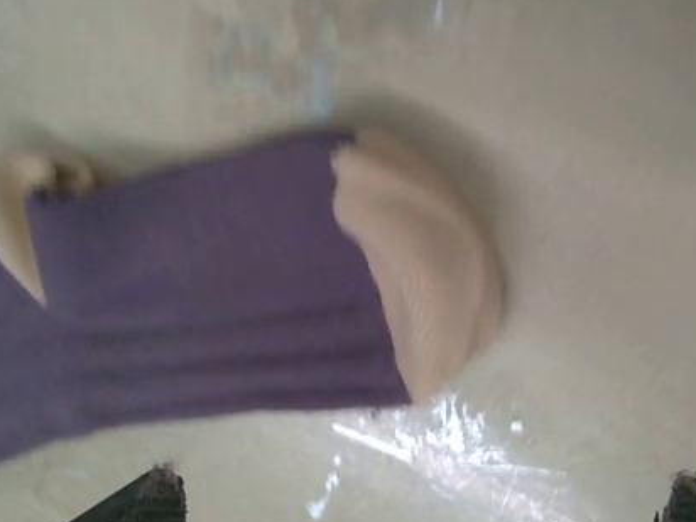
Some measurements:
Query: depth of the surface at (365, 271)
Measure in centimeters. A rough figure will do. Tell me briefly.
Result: The surface at (365, 271) sits 19 cm from the camera.
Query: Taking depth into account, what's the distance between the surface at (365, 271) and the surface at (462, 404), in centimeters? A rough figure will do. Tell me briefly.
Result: The real-world distance between the surface at (365, 271) and the surface at (462, 404) is approximately 5 cm.
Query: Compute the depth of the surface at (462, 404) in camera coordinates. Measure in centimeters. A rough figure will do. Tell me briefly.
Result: In this image, the depth of the surface at (462, 404) is roughly 20 cm.
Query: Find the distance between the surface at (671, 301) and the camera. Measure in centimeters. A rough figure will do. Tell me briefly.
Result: The camera sees the surface at (671, 301) at a depth of 17 cm.
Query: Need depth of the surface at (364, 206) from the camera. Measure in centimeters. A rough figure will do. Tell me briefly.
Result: From the viewpoint of this photo, the surface at (364, 206) is 18 cm away.
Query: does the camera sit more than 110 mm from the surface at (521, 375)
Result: Yes.
